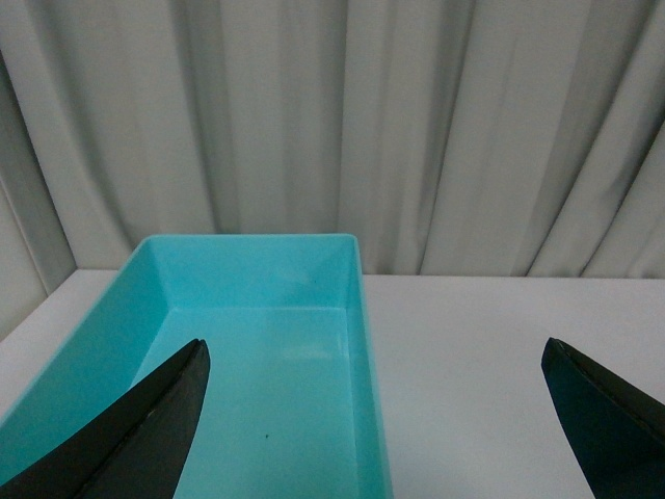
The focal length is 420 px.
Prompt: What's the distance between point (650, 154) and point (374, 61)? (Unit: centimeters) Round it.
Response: 34cm

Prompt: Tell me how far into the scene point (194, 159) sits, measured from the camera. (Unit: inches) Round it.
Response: 19in

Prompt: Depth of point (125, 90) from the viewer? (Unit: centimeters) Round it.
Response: 46cm

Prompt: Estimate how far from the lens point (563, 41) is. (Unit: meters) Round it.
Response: 0.42m

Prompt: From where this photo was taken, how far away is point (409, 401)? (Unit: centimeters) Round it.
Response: 41cm

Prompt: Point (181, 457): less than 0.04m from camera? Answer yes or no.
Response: no

